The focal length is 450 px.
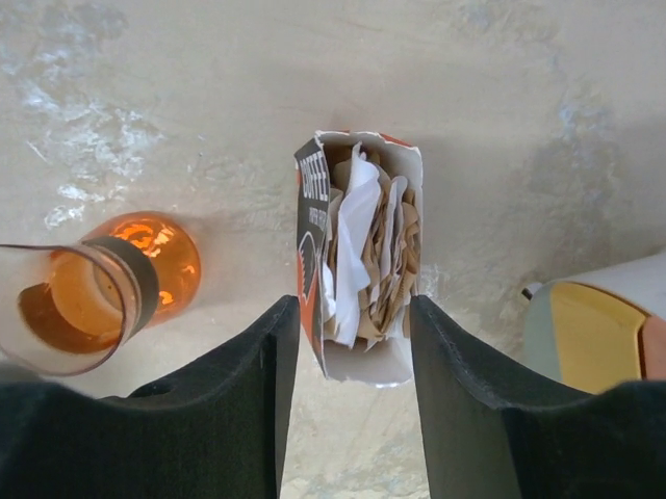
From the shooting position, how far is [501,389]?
0.234 feet

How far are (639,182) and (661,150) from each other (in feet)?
0.108

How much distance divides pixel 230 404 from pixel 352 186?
164mm

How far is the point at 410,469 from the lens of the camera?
0.406 m

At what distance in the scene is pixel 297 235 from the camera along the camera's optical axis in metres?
0.372

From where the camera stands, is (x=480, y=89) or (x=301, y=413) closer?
(x=480, y=89)

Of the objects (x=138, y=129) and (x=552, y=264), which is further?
(x=552, y=264)

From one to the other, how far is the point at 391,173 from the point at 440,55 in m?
0.160

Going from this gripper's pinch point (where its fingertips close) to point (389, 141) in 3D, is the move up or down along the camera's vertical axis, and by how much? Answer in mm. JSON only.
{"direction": "up", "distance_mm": 75}

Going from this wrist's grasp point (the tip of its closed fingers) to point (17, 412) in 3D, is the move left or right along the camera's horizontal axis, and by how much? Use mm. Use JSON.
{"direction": "left", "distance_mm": 30}

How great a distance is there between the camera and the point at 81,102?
1.158ft

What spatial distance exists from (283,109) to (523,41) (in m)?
0.202

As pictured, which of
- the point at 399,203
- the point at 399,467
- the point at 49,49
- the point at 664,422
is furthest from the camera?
the point at 399,467

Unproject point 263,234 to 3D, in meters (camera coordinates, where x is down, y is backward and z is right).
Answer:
(-0.012, -0.372, -0.056)

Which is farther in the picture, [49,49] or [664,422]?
[49,49]

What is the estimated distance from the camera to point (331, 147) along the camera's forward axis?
24.1cm

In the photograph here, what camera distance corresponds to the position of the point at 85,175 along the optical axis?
0.360 metres

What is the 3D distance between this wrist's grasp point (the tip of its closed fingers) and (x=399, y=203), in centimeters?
11.0

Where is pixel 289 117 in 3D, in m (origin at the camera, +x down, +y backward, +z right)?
(-0.103, -0.360, -0.033)

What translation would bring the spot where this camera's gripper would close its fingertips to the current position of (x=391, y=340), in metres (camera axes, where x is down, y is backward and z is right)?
(0.034, -0.103, 0.026)

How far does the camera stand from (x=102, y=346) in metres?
0.263

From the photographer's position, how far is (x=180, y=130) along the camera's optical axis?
14.10 inches

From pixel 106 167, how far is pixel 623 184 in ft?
1.403

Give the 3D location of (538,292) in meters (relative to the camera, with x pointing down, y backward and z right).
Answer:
(0.031, -0.315, 0.147)

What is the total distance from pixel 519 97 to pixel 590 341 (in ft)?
0.693

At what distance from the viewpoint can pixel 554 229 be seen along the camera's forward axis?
0.379m

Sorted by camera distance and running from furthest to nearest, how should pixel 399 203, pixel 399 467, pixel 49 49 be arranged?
pixel 399 467
pixel 49 49
pixel 399 203
